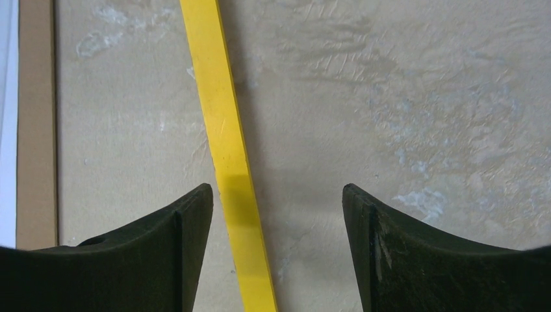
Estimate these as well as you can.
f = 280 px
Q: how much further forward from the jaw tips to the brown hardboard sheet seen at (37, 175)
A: about 3.0 centimeters
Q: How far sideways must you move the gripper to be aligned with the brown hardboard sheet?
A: 16.5 centimeters to the left
